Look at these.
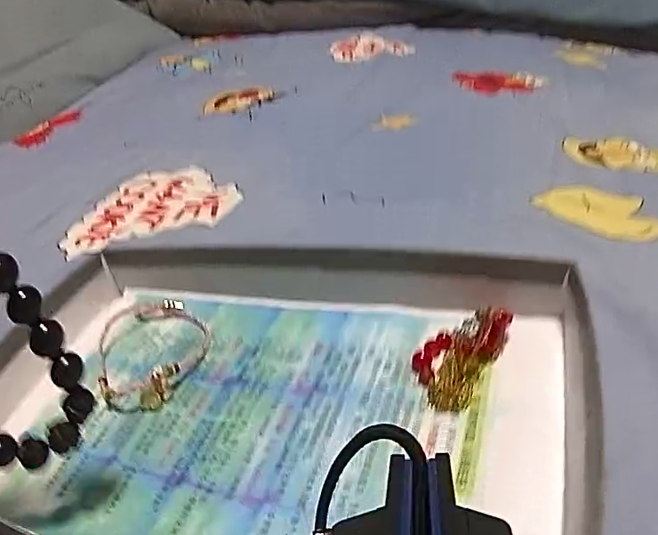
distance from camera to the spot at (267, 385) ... 256 mm
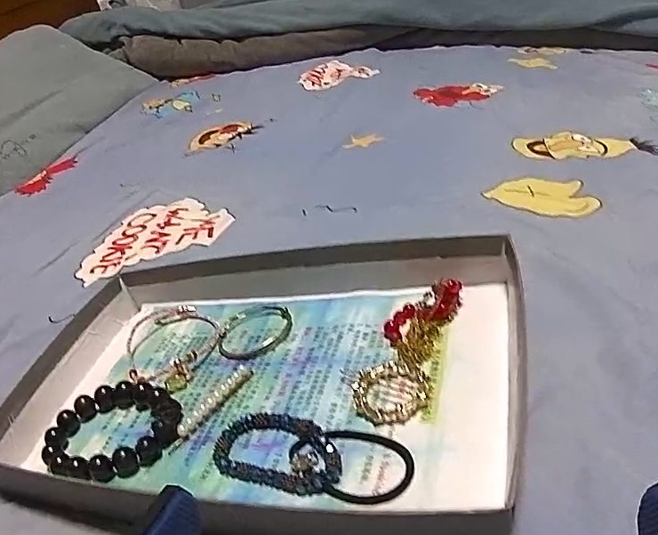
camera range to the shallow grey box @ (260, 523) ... 192 mm
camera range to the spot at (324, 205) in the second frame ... 496 mm
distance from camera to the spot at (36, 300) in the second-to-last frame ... 181 mm
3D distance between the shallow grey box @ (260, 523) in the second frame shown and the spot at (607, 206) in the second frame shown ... 350 mm
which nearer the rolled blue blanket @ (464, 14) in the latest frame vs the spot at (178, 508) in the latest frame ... the spot at (178, 508) in the latest frame
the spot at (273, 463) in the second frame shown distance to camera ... 247 mm
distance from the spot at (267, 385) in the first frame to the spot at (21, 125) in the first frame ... 722 mm
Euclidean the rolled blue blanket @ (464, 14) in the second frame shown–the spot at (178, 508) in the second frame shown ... 1169 mm
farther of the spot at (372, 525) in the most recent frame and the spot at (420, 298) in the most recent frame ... the spot at (420, 298) in the most recent frame
